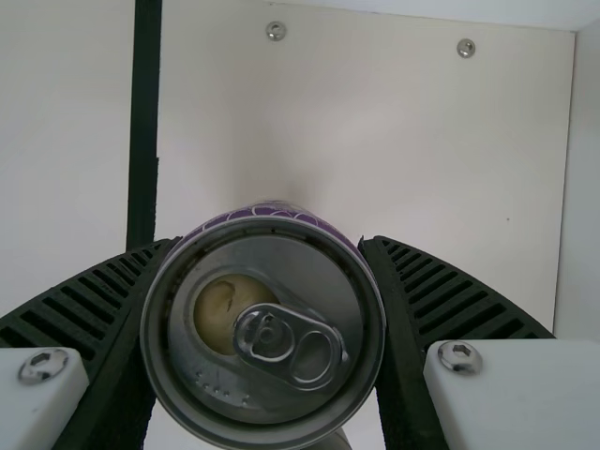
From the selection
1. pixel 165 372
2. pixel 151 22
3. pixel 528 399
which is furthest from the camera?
pixel 151 22

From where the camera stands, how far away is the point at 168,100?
253 mm

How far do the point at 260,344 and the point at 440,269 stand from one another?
0.050m

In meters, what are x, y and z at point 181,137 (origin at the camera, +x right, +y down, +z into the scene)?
(-0.082, -0.060, 0.254)

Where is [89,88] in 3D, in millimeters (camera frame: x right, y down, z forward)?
(-144, -93, 249)

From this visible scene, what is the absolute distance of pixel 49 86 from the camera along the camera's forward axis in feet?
0.812

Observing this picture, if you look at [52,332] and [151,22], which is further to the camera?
[151,22]

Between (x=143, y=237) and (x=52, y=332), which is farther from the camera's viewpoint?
(x=143, y=237)

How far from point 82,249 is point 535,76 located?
1.142 feet

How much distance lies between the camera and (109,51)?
24.9 centimetres

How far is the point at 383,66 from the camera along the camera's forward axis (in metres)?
0.262

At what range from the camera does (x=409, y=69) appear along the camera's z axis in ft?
0.862

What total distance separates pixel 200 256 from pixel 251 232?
0.044 ft

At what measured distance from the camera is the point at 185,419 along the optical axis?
0.266 feet

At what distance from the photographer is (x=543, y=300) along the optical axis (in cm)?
27.5

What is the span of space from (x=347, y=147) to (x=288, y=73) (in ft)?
0.217

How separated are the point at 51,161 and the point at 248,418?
0.245m

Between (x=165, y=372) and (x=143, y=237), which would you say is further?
(x=143, y=237)

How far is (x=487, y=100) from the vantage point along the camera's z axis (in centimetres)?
26.7

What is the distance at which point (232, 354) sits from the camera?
0.276 feet

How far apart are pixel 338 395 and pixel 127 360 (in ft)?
0.154

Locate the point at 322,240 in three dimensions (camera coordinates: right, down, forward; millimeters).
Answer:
(5, 4, 88)

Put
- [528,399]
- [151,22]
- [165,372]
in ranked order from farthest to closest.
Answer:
[151,22], [165,372], [528,399]
